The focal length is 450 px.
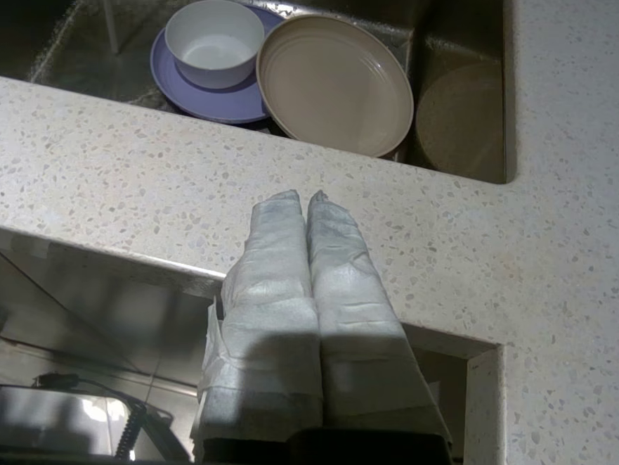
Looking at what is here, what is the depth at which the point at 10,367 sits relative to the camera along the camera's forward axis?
0.887 metres

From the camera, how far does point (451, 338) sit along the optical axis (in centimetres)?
24.3

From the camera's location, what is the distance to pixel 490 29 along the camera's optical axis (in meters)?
0.359

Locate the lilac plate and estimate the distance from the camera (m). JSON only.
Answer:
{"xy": [209, 99], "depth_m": 0.519}

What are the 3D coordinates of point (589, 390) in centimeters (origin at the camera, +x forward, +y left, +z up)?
(23.7, -13.6, -7.7)

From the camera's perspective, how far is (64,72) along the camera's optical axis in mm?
525

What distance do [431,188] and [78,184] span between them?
199 millimetres

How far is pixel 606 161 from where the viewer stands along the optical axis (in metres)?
0.297

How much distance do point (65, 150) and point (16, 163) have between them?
0.027 meters

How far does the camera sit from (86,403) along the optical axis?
0.704 metres

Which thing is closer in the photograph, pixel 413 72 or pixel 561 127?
pixel 561 127

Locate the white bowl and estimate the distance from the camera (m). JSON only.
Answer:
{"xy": [214, 41], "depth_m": 0.547}

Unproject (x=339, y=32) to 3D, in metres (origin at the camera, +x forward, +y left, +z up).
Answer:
(0.540, -0.034, 0.235)

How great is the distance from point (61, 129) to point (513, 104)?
0.279 meters

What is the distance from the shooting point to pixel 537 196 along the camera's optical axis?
279 millimetres

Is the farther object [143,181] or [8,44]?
[8,44]

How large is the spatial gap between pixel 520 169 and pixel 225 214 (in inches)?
6.99

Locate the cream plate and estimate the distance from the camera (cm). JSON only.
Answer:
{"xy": [334, 84], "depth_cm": 53.2}

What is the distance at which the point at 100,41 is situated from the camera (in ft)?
1.806
